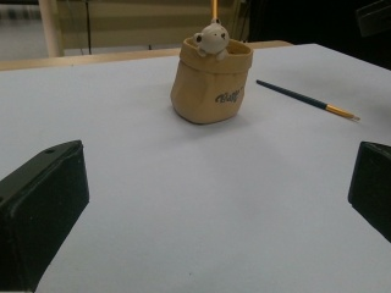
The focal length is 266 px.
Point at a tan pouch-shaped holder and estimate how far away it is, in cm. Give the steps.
Position in the image: (211, 85)
Endpoints: (178, 73), (243, 88)
Size in the image = √((243 - 178)² + (88 - 73)²) = 67 px
True size ≈ 7.3 cm
Distance = focal length · true size / size in the image = 266 · 7.3 / 67 = 29.0 cm
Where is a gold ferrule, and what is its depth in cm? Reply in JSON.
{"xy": [338, 111], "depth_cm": 35.2}
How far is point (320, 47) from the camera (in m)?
0.65
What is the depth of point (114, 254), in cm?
16.1
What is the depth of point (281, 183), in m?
0.23
